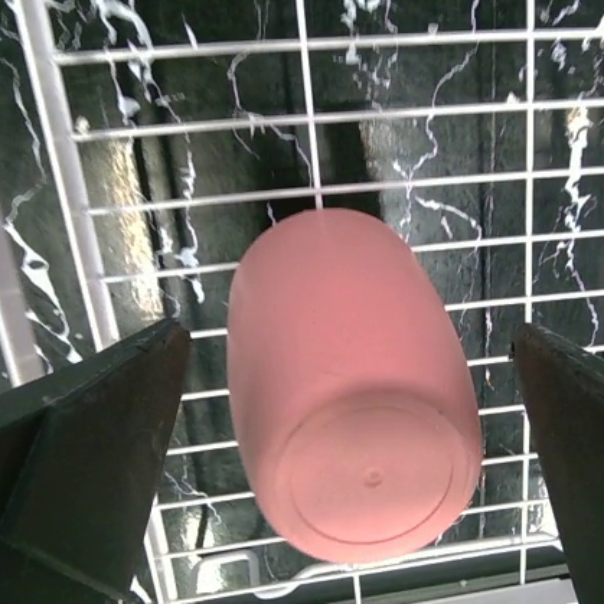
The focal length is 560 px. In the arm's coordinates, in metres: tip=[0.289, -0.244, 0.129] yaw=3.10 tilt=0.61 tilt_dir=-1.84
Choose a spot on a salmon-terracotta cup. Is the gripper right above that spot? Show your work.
Salmon-terracotta cup: pixel (356, 427)
Where the gripper would land: (353, 336)
Gap right in the picture: about -0.004 m
Gap up in the picture: about -0.007 m
Picture right, in the arm's axes = (cos(yaw), sin(yaw)) = (cos(3.10), sin(3.10)) = (-0.999, 0.042)
Picture up, in the arm's axes = (-sin(yaw), cos(yaw)) = (-0.042, -0.999)
Move = gap right * picture right + gap up * picture up = -0.004 * (-0.999, 0.042) + (-0.007) * (-0.042, -0.999) = (0.004, 0.007) m
New position = tip + move = (0.289, -0.244) + (0.004, 0.007) = (0.293, -0.237) m
Distance to move = sqrt(0.004^2 + 0.007^2) = 0.008 m
Lined up (within 0.02 m)? 0.008 < 0.02, so yes
